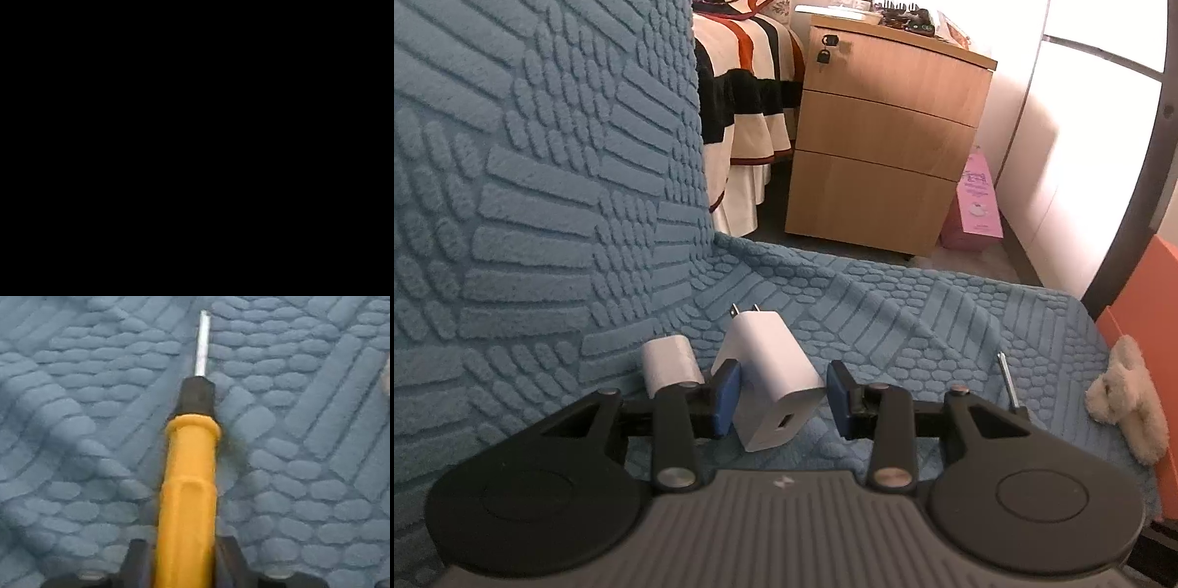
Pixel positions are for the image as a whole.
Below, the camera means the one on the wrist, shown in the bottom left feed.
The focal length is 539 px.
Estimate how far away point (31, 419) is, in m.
0.227
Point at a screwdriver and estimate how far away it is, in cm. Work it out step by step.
Location: (189, 512)
Endpoints: (158, 499), (216, 504)
Size in the image = sqrt((216 - 158)**2 + (504 - 499)**2) = 58 px
Actual size ~ 1.6 cm
Depth = focal length * actual size / size in the image = 539 * 1.6 / 58 = 14.9 cm
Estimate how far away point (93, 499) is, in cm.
19.9
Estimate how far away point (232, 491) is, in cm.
19.8
